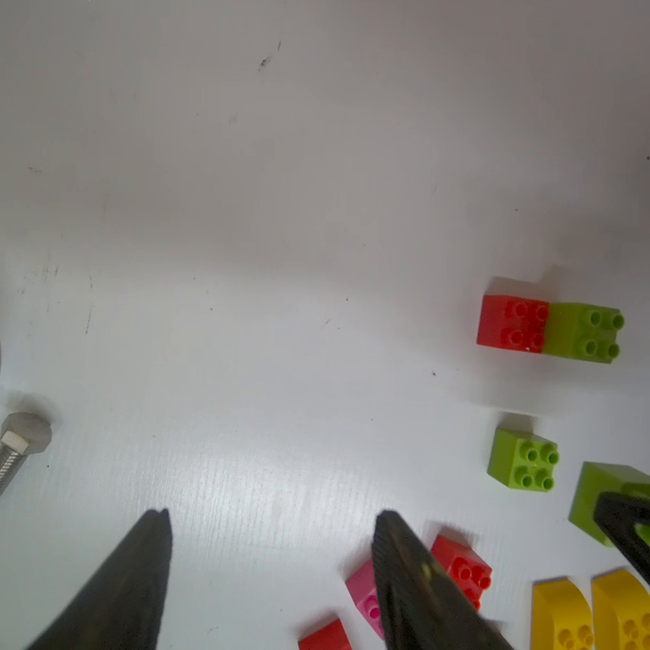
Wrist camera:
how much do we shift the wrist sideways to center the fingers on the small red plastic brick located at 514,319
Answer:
6.1 in right
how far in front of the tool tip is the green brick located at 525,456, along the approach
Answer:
approx. 4.4 in
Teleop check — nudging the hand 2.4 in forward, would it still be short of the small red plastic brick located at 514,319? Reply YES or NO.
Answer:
YES
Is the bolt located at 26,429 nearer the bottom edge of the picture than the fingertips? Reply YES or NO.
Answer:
NO
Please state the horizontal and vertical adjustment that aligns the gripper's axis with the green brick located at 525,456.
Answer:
6.5 in right / 3.6 in down
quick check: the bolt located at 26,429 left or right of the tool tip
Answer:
left
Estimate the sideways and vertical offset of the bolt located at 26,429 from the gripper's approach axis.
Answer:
5.0 in left / 1.7 in down
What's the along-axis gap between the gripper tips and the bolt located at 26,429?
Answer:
approx. 3.3 in
